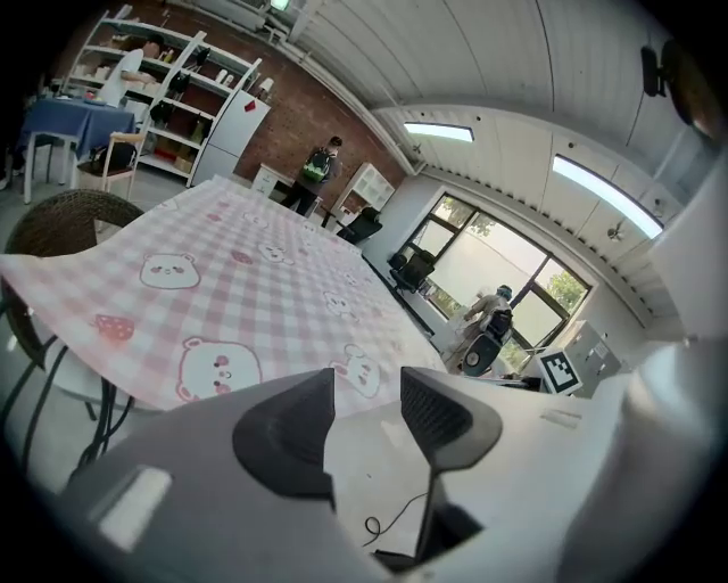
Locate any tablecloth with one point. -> <228, 286>
